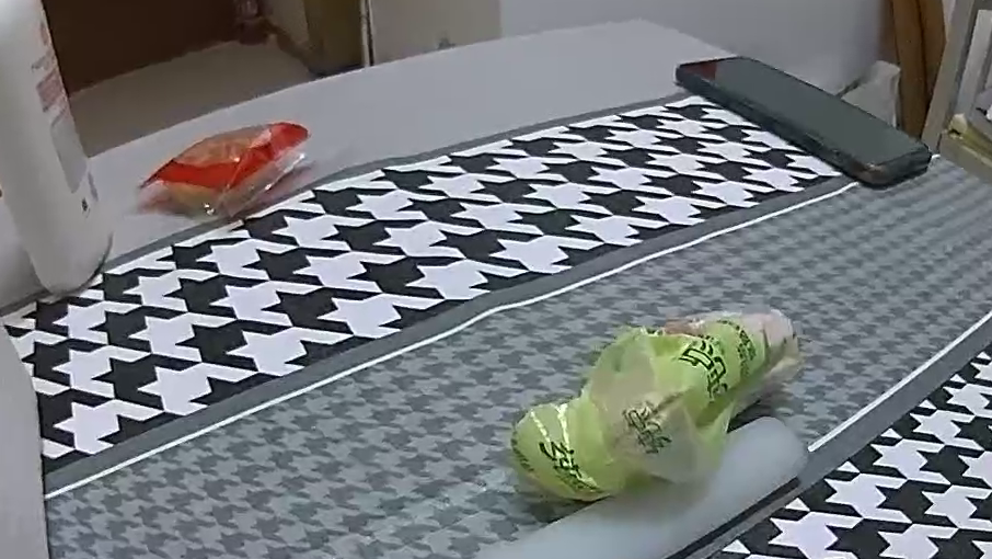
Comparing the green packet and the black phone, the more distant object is the black phone.
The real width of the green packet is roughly 3.7 cm.
